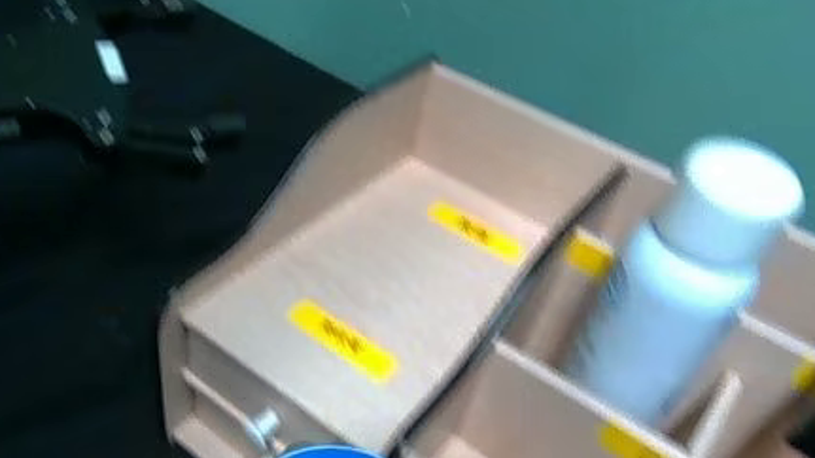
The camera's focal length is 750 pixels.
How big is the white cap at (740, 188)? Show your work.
True size: about 4.1 cm
Edges: (705, 260), (761, 146)
Size in pixels = sqrt((761 - 705)^2 + (260 - 146)^2) = 127 px
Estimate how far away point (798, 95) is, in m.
0.41
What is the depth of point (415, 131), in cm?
39.3
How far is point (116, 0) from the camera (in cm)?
36.5
